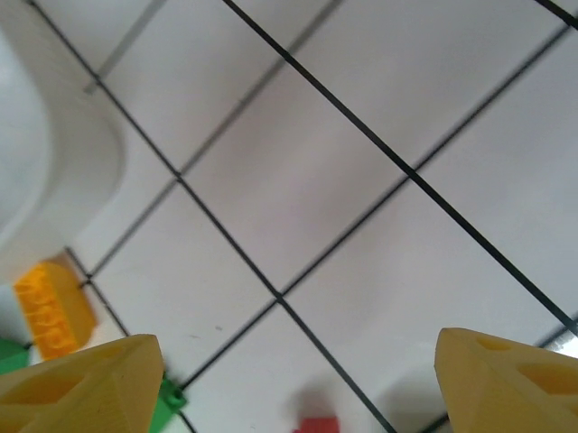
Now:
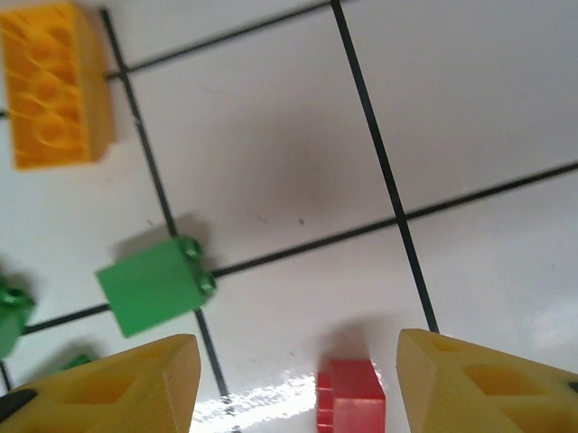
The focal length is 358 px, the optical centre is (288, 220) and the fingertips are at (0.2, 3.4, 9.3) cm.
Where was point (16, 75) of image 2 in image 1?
[31, 314]
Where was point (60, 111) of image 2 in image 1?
[56, 325]
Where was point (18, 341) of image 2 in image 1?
out of view
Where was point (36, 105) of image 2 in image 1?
[44, 327]
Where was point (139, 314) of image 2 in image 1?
out of view
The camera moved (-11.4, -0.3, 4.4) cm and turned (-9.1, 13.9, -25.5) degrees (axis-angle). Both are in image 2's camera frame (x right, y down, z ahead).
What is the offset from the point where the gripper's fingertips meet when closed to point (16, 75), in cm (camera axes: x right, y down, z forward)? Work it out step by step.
In image 1: (31, 314)
Lens distortion: small
Without the rotation = (31, 314) rotated by (9.1, -13.9, 25.5) degrees = (-136, 102)
Shift in x = -136 - 16 = -152 px
Pixels from centre = -136 - 288 = -424 px
Depth = (focal length · move right - pixels from centre · move ahead) / shift = (358 · (-11.4) - (-424) · 4.4) / (-152) = (-4081.2 - (-1865.6)) / (-152) = -2215.6 / (-152) = 14.6 cm
Right of the camera ≈ -11.3 cm
Down from the camera ≈ -6.0 cm
Offset = (right, down, depth) - fingertips = (-11.3, -6.0, 14.6) - (0.2, 3.4, 9.3) = (-11.5, -9.4, 5.3) cm
Would closing now pinch that exact spot? no
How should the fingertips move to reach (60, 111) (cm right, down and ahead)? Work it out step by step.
In image 1: (56, 325)
Lens distortion: small
Without the rotation = (56, 325) rotated by (9.1, -13.9, 25.5) degrees = (-104, 130)
Shift in x = -104 - 60 = -164 px
Pixels from centre = -104 - 288 = -392 px
Depth = (focal length · move right - pixels from centre · move ahead) / shift = (358 · (-11.4) - (-392) · 4.4) / (-164) = (-4081.2 - (-1724.8)) / (-164) = -2356.4 / (-164) = 14.4 cm
Right of the camera = (x - centre x) · depth / focal length = (60 - 288) · 14.4 / 358 = -9.2 cm
Down from the camera = (y - centre y) · depth / focal length = (111 - 220) · 14.4 / 358 = -4.4 cm
Offset = (right, down, depth) - fingertips = (-9.2, -4.4, 14.4) - (0.2, 3.4, 9.3) = (-9.4, -7.8, 5.1) cm
Would closing now pinch that exact spot? no
